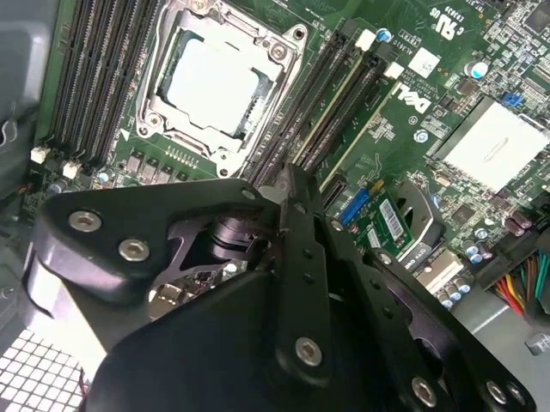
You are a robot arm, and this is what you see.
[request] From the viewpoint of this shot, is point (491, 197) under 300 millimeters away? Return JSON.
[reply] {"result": true}
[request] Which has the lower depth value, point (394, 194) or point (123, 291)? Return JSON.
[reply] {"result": "point (123, 291)"}
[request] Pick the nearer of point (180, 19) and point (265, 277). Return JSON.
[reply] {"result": "point (265, 277)"}
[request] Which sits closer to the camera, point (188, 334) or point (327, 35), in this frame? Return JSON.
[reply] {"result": "point (188, 334)"}
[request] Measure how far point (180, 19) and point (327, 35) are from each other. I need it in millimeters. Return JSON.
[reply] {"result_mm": 78}
